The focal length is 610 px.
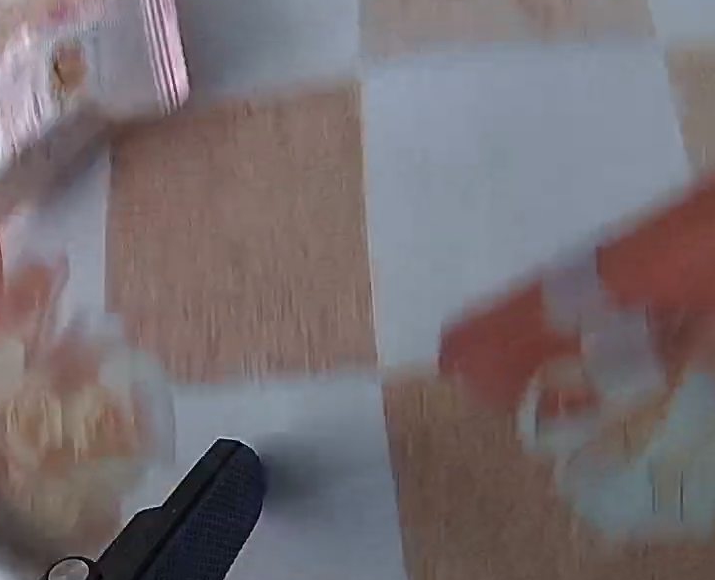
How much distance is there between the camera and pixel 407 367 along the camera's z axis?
5.16 inches

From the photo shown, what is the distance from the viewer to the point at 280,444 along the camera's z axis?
13.5 cm

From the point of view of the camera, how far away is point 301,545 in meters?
0.129

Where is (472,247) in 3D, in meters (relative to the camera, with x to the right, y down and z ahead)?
(0.025, -0.009, 0.133)

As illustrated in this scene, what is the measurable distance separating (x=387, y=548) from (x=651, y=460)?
0.197 feet

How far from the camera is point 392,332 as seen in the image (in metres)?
0.133

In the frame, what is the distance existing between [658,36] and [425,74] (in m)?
0.061

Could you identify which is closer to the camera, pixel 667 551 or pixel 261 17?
pixel 667 551

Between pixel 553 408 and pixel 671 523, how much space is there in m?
0.037

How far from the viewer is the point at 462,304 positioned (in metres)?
0.131

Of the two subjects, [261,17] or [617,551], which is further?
[261,17]

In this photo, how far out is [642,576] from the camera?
0.361 ft

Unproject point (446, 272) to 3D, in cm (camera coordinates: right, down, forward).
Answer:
(2.0, -0.4, 13.3)

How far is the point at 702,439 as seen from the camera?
0.113 metres

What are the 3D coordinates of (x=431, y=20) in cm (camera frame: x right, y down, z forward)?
(1.7, -6.9, 14.6)

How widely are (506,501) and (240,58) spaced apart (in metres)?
0.129

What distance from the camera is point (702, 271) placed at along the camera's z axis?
11.9 centimetres

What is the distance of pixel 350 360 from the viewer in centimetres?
13.4

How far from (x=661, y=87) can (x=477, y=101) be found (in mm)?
46
